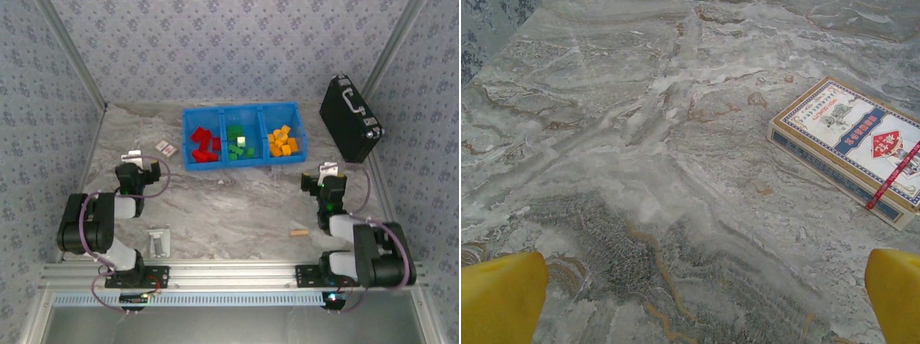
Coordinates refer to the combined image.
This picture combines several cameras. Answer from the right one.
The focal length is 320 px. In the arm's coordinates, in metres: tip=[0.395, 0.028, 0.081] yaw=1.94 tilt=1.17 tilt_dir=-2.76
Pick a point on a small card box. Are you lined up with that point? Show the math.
Small card box: pixel (862, 149)
Where the gripper would land if it went straight down: (709, 322)
Gap right in the image ≈ 0.085 m
Gap up in the image ≈ 0.080 m
Image right, in the arm's axes = (cos(yaw), sin(yaw)) = (cos(1.94), sin(1.94)) = (-0.361, 0.933)
Image up, in the arm's axes = (-sin(yaw), cos(yaw)) = (-0.933, -0.361)
Move = gap right × image right + gap up × image up = 0.085 × (-0.361, 0.933) + 0.080 × (-0.933, -0.361) = (-0.105, 0.050) m
Target = tip + move = (0.395, 0.028) + (-0.105, 0.050) = (0.290, 0.078) m
Length of the move = √((-0.105)² + 0.050²) = 0.116 m
Lined up (within 0.02 m)? 0.116 ≥ 0.02, so no
